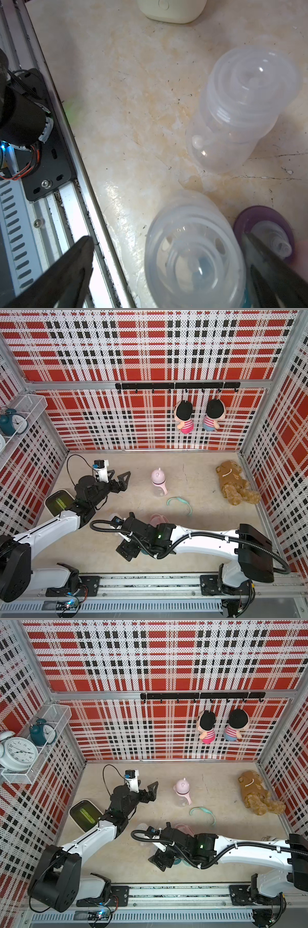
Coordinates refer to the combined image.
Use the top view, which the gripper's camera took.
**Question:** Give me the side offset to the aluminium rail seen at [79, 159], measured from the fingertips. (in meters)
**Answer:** Left: 0.128 m.

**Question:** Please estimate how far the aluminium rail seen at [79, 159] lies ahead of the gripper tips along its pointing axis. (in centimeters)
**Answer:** 15.9 cm.

